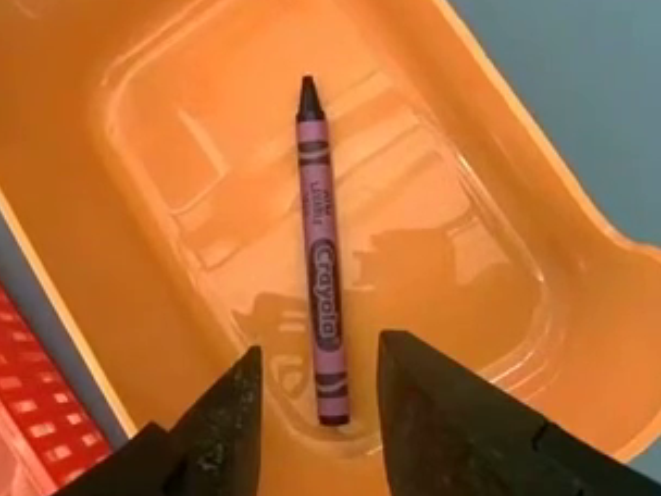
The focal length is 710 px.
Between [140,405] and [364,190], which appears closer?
[140,405]

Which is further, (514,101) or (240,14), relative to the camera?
(240,14)

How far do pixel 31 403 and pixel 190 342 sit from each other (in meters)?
0.04

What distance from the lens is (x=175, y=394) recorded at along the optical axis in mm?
160

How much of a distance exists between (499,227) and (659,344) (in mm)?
59

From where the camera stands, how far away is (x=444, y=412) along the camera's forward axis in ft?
0.26

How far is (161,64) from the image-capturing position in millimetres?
200

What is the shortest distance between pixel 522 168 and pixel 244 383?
0.341 ft

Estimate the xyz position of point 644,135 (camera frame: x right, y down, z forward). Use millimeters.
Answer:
(79, -29, 192)

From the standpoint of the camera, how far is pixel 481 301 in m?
0.19

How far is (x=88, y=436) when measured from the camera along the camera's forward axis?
18.6 cm

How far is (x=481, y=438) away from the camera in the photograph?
73 millimetres

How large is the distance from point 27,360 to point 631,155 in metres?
0.17

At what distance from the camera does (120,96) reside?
0.658ft

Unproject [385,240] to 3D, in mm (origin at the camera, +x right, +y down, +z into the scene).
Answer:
(14, -2, 193)

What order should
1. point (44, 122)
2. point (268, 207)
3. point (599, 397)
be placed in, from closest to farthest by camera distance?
point (599, 397) < point (44, 122) < point (268, 207)

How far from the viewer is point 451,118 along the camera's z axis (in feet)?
0.62
